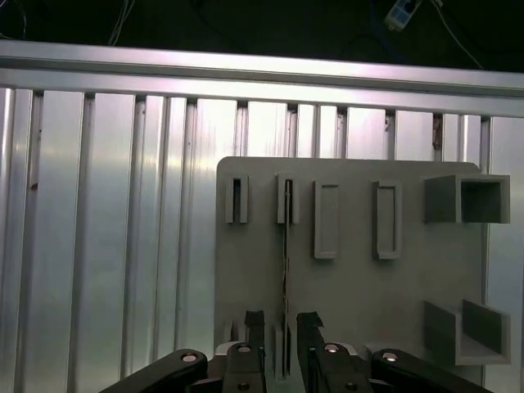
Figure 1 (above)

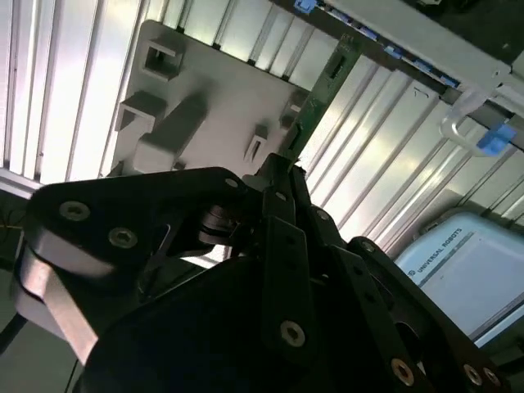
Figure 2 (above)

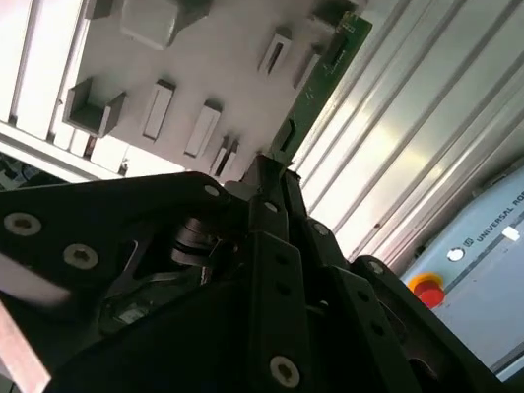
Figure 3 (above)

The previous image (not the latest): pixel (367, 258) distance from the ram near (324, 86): 0.086 m.
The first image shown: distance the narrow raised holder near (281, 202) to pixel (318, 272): 0.061 m.
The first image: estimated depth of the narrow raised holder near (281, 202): 0.232 m.
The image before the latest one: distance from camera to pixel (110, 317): 0.064 m.
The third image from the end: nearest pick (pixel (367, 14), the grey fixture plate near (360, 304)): The grey fixture plate near (360, 304).
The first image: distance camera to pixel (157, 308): 0.247 m.
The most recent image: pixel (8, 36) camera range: 0.342 m.
